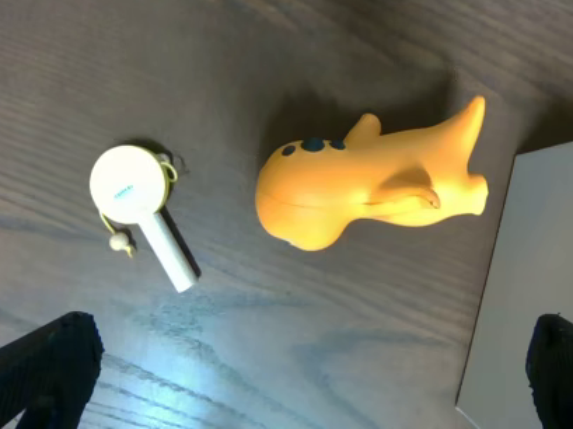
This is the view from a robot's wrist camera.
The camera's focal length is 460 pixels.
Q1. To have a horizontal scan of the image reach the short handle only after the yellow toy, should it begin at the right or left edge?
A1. right

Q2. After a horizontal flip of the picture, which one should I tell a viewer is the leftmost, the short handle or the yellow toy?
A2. the yellow toy

